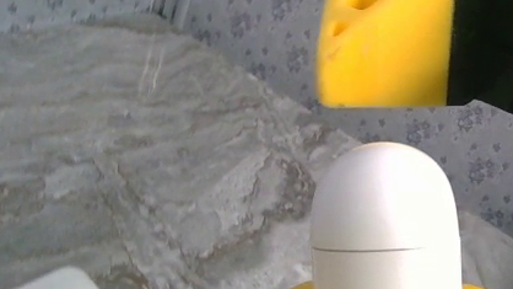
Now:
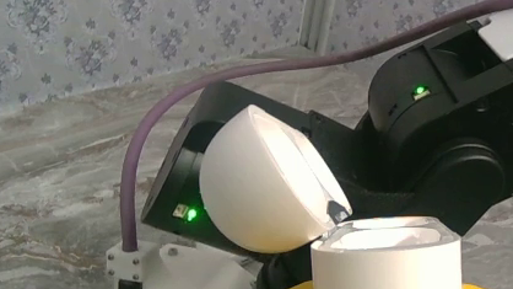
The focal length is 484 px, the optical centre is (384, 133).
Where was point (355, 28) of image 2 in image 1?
[222, 0]
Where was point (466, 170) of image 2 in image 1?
moved
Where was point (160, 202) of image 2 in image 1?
moved
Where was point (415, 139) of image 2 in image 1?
moved
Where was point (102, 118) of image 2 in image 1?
out of view
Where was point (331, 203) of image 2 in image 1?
moved
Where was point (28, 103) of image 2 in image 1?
out of view
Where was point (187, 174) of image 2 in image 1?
moved
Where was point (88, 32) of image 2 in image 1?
out of view
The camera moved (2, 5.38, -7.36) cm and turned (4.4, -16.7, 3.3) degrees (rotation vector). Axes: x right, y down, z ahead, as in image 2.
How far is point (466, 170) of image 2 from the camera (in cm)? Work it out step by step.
In image 1: it moved, so can't triangulate
Estimated depth ≈ 19.1 cm
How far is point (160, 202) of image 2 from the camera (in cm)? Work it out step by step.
In image 1: it moved, so can't triangulate
Estimated depth ≈ 19.5 cm
